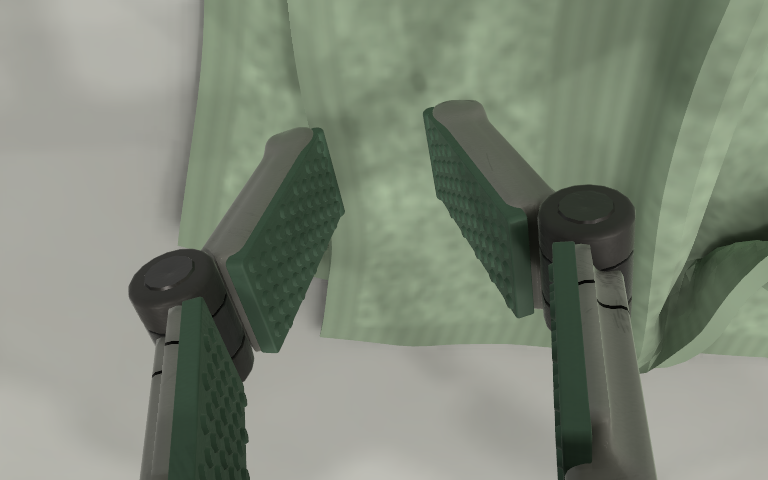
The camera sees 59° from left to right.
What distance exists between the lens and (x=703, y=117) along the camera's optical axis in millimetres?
164

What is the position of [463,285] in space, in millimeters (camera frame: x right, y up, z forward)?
(26, -15, 222)

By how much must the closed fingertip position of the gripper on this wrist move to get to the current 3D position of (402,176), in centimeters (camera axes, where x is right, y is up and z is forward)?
(0.6, 0.5, 3.9)

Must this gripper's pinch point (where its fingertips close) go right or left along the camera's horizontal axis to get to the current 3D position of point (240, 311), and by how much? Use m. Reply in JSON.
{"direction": "left", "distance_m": 0.027}

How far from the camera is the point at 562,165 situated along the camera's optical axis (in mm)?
196

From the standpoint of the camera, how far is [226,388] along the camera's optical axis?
0.379 feet

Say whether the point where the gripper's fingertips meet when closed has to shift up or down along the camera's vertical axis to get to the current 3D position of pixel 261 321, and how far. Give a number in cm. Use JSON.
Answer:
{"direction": "down", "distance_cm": 2.9}

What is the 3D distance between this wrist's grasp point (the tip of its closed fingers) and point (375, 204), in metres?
0.04

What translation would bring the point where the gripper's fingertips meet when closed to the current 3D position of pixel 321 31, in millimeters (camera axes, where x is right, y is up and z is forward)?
(-15, 38, 10)

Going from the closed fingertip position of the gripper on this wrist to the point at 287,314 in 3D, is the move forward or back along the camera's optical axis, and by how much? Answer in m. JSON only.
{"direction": "back", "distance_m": 0.018}

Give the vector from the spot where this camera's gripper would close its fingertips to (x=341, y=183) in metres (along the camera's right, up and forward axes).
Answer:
(-0.012, 0.002, 0.038)

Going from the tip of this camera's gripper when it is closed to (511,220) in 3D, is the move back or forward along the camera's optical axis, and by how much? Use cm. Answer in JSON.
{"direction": "back", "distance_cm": 4.1}

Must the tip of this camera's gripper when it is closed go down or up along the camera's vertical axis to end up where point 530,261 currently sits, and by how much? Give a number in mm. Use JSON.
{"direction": "down", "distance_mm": 18}

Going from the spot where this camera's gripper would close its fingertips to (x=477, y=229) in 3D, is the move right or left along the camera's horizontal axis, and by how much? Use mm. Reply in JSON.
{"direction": "right", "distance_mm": 20}

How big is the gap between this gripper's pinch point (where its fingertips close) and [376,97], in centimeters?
3.3

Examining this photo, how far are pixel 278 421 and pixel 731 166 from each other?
0.19 meters

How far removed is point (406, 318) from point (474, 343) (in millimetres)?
27

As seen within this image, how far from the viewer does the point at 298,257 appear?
144 millimetres

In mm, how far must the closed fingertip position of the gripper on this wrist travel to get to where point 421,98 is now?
35

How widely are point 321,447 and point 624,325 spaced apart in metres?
0.21
